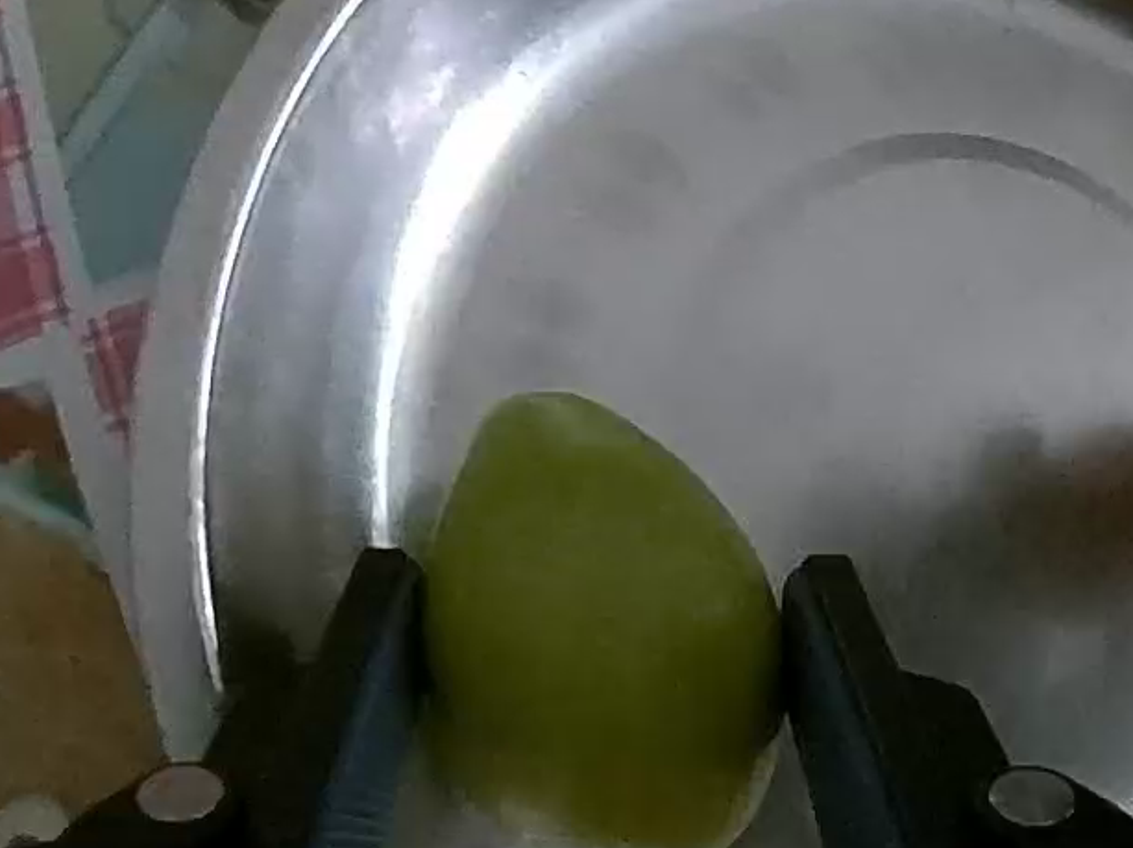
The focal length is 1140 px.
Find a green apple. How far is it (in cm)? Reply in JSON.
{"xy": [596, 593], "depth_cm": 10.7}
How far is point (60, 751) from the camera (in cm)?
12.6
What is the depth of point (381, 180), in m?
0.14
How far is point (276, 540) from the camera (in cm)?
12.0
